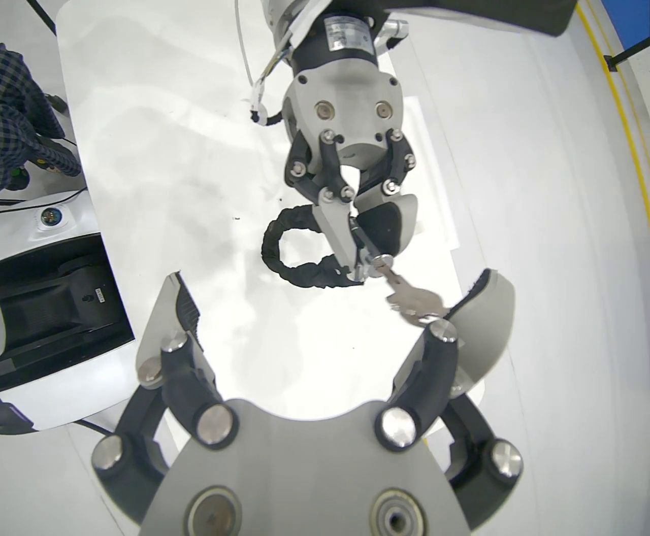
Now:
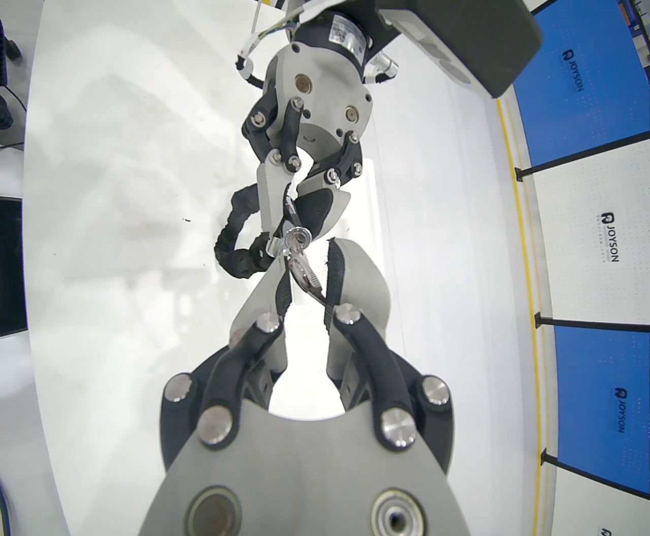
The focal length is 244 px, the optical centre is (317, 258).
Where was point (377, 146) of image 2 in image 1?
[421, 73]
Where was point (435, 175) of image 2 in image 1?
[503, 89]
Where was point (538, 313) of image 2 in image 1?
out of view
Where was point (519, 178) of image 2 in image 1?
[612, 68]
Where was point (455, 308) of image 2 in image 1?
[554, 245]
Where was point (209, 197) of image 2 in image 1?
[251, 190]
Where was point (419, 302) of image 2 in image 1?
[506, 245]
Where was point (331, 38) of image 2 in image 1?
moved
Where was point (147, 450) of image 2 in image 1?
hidden
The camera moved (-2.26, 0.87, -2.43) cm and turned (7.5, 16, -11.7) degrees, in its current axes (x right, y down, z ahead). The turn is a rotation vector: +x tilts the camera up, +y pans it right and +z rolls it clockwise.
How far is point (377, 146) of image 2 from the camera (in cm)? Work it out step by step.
Match in image 1: (421, 73)
Lens distortion: too large to triangulate
Depth ≈ 140.6 cm
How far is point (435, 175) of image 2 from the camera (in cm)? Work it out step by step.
Match in image 1: (503, 89)
Lens distortion: too large to triangulate
Depth ≈ 166.3 cm
